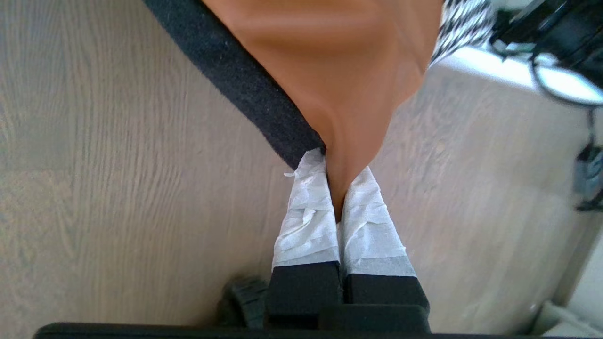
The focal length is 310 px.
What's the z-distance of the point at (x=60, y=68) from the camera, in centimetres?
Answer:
Relative to the camera, the point at (x=60, y=68) sits at a depth of 32.3 centimetres.
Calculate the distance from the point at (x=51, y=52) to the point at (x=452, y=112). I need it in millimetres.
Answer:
The point at (x=452, y=112) lies at a distance from the point at (x=51, y=52) of about 685 millimetres.
